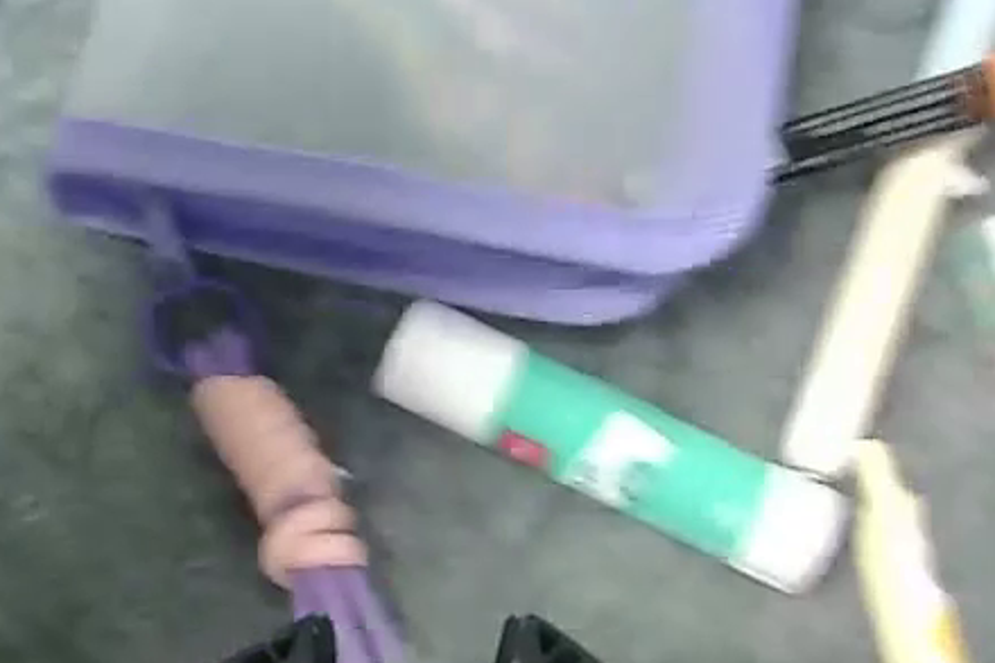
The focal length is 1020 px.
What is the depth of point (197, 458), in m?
0.194
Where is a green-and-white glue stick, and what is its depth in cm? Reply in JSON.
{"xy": [751, 512], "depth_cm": 17.6}
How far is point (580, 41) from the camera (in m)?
0.217
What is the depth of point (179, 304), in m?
0.201
